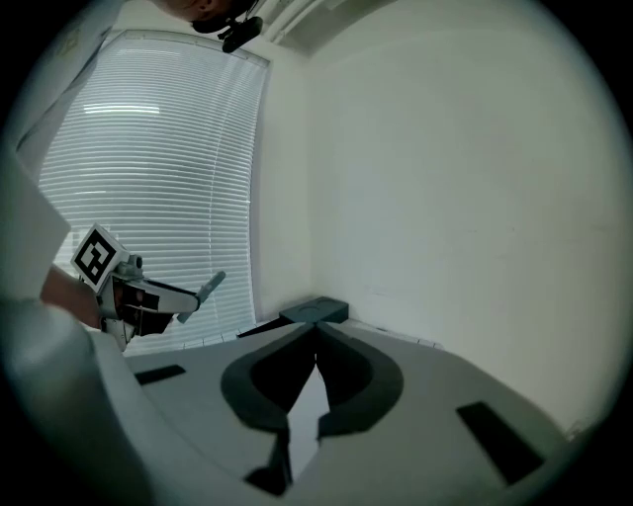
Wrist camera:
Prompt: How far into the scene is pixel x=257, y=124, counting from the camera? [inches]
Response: 23.0 inches

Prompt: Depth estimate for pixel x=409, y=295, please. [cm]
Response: 41.0 centimeters

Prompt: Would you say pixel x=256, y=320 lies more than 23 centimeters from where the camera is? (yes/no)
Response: yes

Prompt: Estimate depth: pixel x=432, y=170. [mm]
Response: 339 millimeters

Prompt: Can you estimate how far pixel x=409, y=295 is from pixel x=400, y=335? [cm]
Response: 13.8 centimeters

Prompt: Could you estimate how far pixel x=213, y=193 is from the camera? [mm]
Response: 494 millimeters

